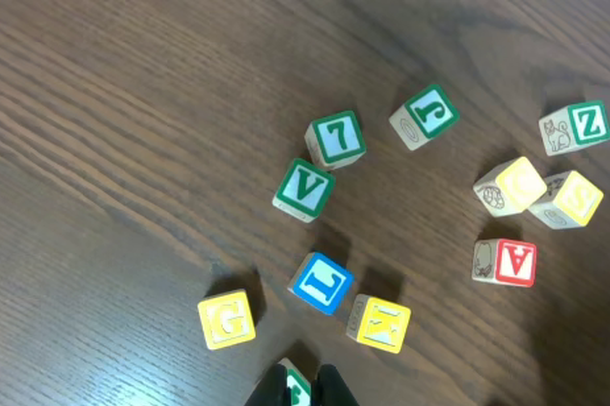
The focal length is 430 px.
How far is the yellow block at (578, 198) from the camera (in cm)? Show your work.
Actual size ≈ 3.0 cm
Endpoints: (562, 186), (595, 210)
Size in the image = √((595 − 562)² + (210 − 186)²) = 41 px
Depth = focal length × actual size ÷ size in the image = 430 × 3.0 ÷ 41 = 31.5 cm
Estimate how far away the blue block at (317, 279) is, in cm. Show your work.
Actual size ≈ 3.1 cm
Endpoints: (302, 270), (343, 296)
Size in the image = √((343 − 302)² + (296 − 270)²) = 49 px
Depth = focal length × actual size ÷ size in the image = 430 × 3.1 ÷ 49 = 27.2 cm
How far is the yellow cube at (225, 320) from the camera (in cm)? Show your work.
Actual size ≈ 3.0 cm
Endpoints: (201, 326), (250, 314)
Size in the image = √((250 − 201)² + (326 − 314)²) = 50 px
Depth = focal length × actual size ÷ size in the image = 430 × 3.0 ÷ 50 = 25.8 cm
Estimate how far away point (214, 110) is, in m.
0.299
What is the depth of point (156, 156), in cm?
29.2
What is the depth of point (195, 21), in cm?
30.2
